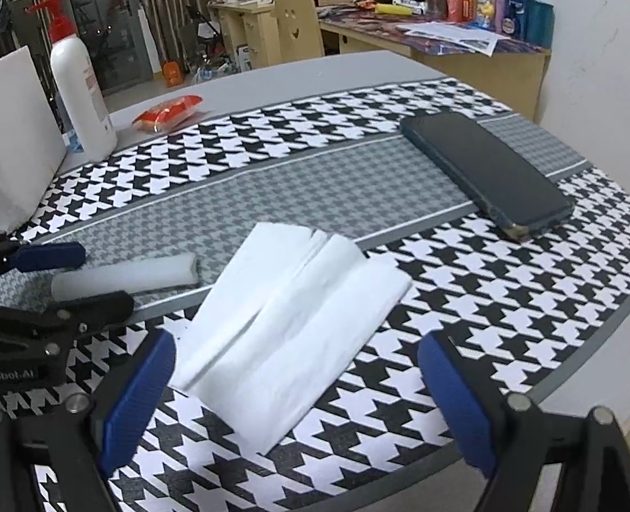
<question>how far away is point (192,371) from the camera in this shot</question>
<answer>about 0.146 m</answer>
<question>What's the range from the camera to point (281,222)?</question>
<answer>about 0.217 m</answer>
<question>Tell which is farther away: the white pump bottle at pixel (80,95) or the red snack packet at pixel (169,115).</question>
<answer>the red snack packet</answer>
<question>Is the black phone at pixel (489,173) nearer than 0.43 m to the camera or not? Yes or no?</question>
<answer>yes</answer>
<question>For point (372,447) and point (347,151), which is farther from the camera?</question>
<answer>point (347,151)</answer>
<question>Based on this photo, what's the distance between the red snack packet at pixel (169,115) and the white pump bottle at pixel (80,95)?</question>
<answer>about 0.103 m</answer>
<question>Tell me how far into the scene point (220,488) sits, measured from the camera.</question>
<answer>about 0.112 m</answer>
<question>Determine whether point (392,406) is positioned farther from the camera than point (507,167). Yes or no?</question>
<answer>no</answer>
